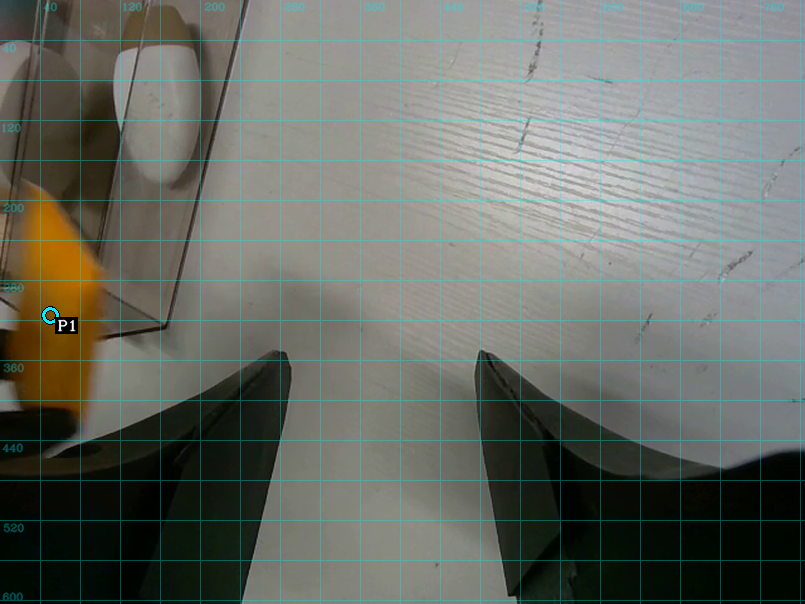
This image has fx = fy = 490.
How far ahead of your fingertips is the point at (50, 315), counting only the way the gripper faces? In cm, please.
1.9 centimeters
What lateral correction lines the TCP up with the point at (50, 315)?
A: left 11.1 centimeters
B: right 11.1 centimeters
A
